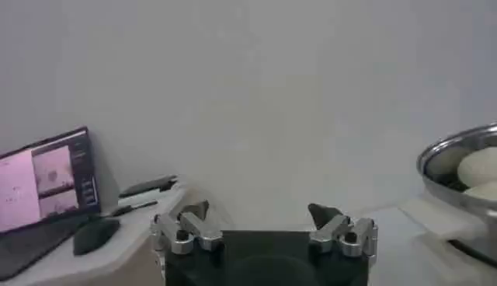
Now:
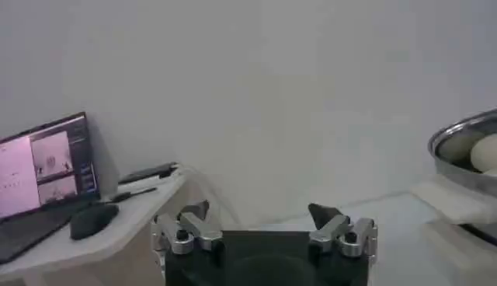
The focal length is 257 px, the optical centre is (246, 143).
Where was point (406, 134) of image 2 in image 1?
[399, 147]
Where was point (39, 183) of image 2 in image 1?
[40, 197]
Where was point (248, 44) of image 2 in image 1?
[246, 62]
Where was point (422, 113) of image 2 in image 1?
[414, 127]
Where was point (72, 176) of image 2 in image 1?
[73, 190]
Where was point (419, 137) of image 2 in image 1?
[412, 151]
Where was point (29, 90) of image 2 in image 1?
[32, 106]
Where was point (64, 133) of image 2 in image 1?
[66, 147]
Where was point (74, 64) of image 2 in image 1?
[77, 81]
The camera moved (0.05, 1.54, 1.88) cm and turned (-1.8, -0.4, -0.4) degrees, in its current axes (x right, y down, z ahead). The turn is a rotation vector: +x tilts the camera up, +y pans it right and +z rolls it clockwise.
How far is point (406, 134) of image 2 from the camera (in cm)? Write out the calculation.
Same point in image 1: (399, 147)
Lens distortion: small
Corrected for the turn = (399, 147) rotated by (1.8, 0.4, 0.4) degrees = (401, 140)
Parallax in y = 140 - 134 = 6 px, too small to triangulate
Estimated depth ≈ 62.3 cm
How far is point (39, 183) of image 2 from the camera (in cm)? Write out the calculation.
Same point in image 1: (40, 197)
Lens distortion: small
Corrected for the turn = (40, 197) rotated by (1.8, 0.4, 0.4) degrees = (44, 187)
Parallax in x = 44 - 39 = 5 px, too small to triangulate
Estimated depth ≈ 75.2 cm
